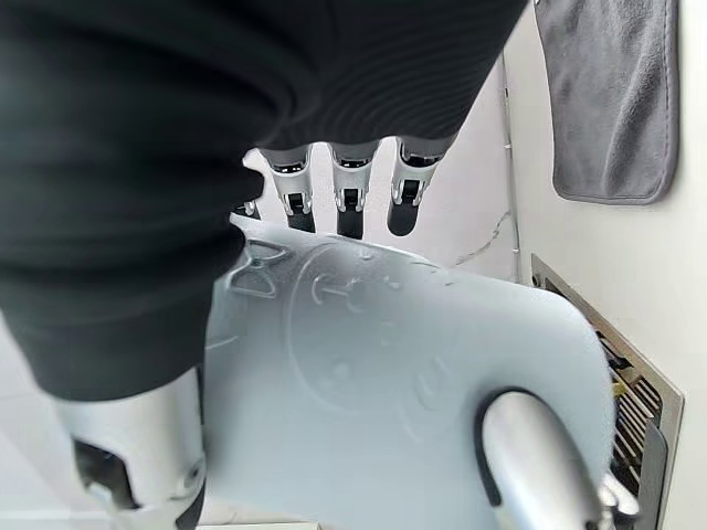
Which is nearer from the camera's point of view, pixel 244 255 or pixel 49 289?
pixel 49 289

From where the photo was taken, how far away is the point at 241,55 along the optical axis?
5.0 cm

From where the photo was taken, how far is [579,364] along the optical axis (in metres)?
0.094

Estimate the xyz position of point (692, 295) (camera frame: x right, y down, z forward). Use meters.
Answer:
(0.332, 0.013, 0.324)

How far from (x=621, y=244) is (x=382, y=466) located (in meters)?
0.503

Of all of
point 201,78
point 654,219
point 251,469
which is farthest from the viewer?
point 654,219

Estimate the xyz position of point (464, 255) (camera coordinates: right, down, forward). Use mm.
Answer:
(279, -57, 764)

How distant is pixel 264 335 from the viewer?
0.086 metres

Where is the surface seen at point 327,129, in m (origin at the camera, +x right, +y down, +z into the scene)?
(-0.002, -0.035, 0.079)

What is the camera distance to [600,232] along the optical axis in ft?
1.588

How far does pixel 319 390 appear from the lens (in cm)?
8.4

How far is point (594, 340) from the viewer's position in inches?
4.06

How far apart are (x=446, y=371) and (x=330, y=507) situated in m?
0.042

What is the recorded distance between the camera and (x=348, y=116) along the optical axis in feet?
0.246

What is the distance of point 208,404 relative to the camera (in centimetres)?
8.5

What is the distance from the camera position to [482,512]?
0.271ft

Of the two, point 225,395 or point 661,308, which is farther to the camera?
point 661,308

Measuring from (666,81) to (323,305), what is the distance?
40.7 centimetres

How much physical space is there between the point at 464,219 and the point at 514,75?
0.259 m

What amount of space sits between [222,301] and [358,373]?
38 millimetres

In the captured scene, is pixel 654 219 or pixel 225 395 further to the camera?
pixel 654 219

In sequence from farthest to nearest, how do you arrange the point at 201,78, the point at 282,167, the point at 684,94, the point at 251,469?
the point at 684,94, the point at 282,167, the point at 251,469, the point at 201,78

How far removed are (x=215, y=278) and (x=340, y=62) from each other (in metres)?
0.044
